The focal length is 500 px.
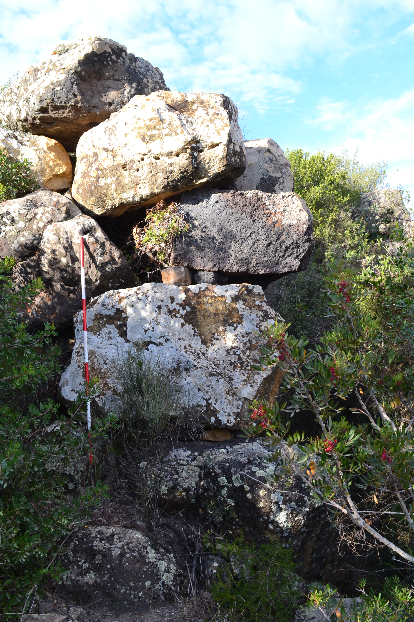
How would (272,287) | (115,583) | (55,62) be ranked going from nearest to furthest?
(115,583)
(55,62)
(272,287)

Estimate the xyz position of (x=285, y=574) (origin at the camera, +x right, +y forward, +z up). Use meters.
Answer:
(0.55, 3.45, -1.84)

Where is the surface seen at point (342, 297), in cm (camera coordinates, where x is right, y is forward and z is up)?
(99, 365, 10)

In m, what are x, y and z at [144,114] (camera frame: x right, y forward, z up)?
(-0.76, 6.06, 2.38)

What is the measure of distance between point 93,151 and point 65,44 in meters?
1.84

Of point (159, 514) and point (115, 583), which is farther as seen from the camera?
point (159, 514)

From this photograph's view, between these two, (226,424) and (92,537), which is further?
(226,424)

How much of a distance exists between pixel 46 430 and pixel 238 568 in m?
1.88

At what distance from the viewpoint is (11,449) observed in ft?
9.68

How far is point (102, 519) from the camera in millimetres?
3897

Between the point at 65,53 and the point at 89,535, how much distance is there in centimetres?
606

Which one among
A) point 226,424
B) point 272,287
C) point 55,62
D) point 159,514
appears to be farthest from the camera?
point 272,287

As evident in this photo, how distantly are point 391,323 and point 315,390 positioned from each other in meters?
1.88

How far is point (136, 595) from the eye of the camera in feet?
11.3

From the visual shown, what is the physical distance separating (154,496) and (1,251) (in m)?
3.45

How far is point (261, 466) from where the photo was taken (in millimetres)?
4179

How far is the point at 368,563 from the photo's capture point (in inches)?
183

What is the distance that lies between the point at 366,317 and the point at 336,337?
1.21 feet

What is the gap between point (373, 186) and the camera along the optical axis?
42.7ft

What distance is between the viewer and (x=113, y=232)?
674 centimetres

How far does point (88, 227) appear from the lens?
227 inches

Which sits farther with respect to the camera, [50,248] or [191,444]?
[50,248]

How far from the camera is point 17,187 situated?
6.41 m
